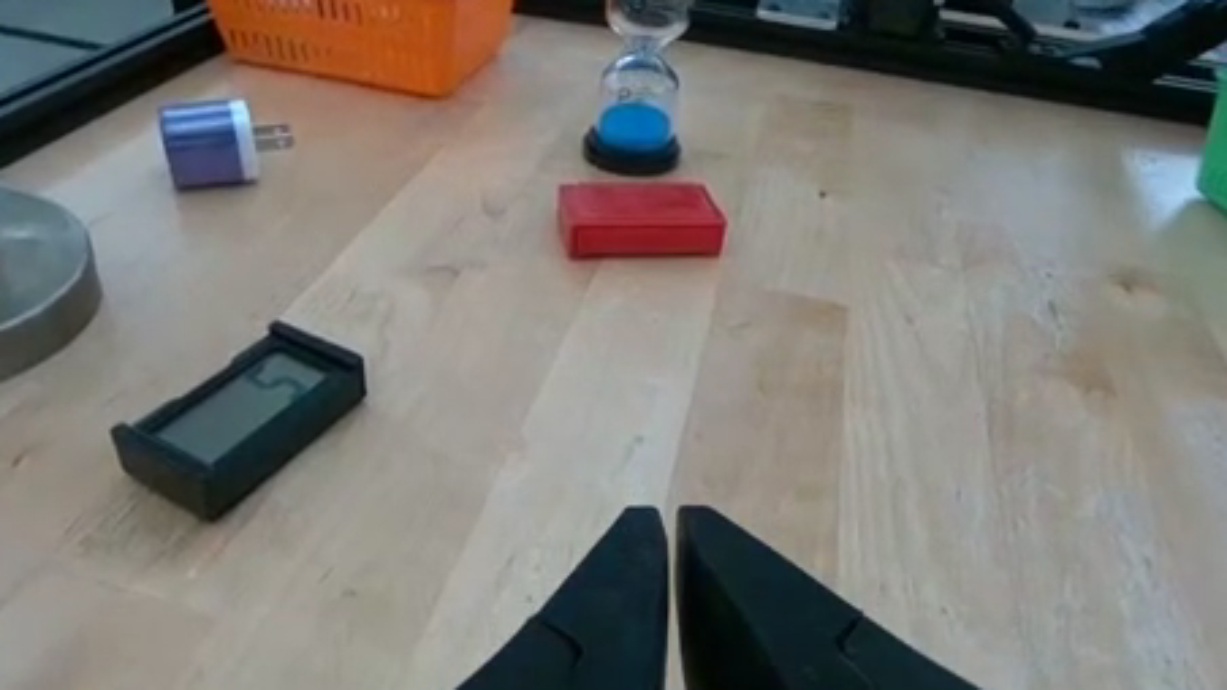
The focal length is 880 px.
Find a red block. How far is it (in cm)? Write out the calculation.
Pixel: (642, 215)
Edges: (560, 221), (726, 217)
Apparent span = √((726 − 560)² + (221 − 217)²) = 166 px
Physical span ≈ 6.5 cm
Distance from the camera = focal length × physical span / apparent span = 880 × 6.5 / 166 = 34.5 cm
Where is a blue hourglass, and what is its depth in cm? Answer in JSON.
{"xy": [639, 47], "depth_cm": 38.3}
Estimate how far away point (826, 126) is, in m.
0.467
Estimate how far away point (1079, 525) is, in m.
0.250
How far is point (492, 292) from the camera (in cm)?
31.8
